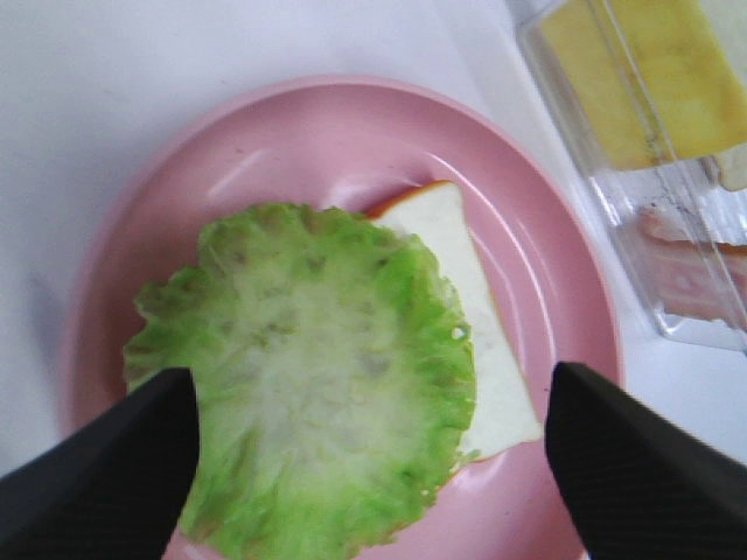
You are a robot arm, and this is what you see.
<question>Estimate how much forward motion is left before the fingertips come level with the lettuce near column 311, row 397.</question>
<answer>5.3 centimeters</answer>
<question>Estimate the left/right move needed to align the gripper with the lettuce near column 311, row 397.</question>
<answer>Left 1.8 centimeters</answer>
